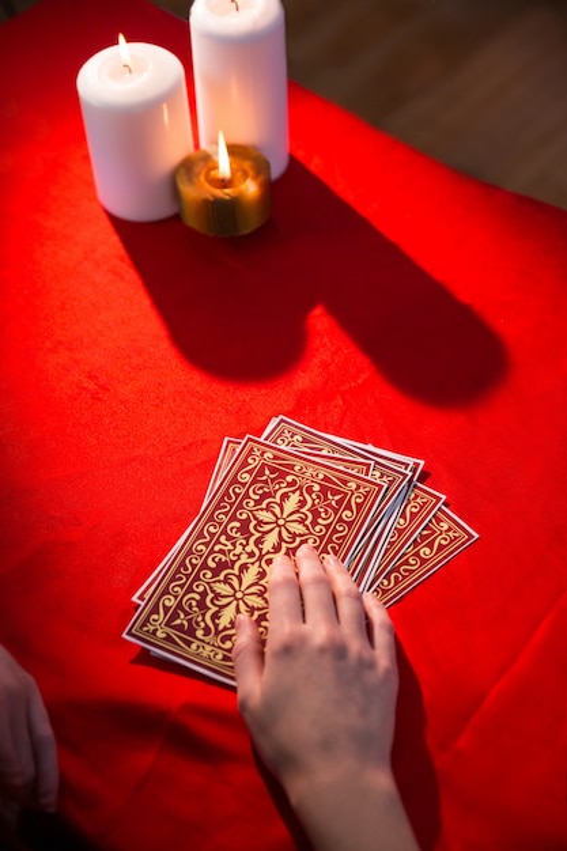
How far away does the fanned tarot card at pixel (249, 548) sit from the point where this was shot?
~0.674 m
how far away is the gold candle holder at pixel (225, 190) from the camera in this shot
~0.786 m
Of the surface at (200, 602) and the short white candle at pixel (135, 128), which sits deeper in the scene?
the short white candle at pixel (135, 128)
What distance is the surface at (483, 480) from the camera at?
~0.699 m
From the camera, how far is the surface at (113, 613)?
~0.662 m
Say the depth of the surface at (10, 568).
~0.678 m
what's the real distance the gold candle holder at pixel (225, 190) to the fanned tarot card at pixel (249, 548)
~0.230 m
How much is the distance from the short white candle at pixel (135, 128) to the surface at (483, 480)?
~0.284 m
